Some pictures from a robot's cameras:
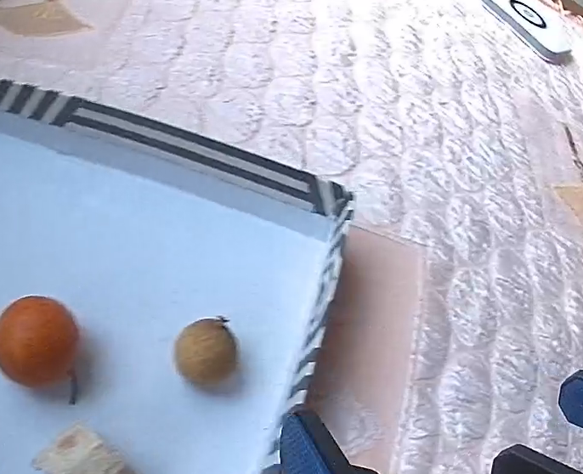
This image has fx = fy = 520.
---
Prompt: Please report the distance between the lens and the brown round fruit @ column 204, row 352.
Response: 6.9 in

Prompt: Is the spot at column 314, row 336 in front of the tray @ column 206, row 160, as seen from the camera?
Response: yes

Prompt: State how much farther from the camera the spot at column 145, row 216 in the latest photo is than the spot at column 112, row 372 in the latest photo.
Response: 1.6 in

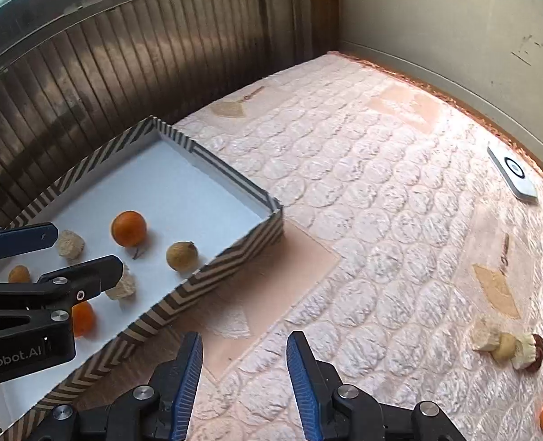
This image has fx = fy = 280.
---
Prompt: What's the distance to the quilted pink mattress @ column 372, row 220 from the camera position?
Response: 9.4 in

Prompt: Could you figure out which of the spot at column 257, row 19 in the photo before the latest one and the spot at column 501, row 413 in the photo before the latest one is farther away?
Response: the spot at column 257, row 19 in the photo before the latest one

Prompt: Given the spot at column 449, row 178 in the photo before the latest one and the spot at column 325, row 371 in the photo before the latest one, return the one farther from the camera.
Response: the spot at column 449, row 178 in the photo before the latest one

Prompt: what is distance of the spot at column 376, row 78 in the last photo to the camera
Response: 17.3 in

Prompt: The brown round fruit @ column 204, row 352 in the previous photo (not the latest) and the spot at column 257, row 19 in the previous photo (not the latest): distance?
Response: 9.5 in

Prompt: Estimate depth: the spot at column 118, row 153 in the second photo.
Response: 11.7 in

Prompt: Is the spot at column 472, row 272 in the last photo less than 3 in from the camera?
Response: no

